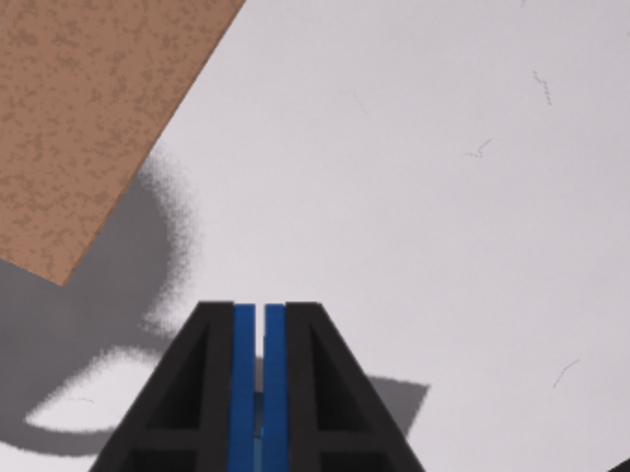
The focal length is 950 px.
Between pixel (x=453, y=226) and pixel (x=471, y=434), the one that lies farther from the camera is pixel (x=471, y=434).
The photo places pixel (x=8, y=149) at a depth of 15.9 centimetres.
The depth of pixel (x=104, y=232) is 24.5 centimetres.
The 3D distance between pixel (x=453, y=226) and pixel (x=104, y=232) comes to 9.1 centimetres.
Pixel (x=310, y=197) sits 24.3 centimetres from the camera.
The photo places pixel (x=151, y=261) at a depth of 25.1 centimetres.
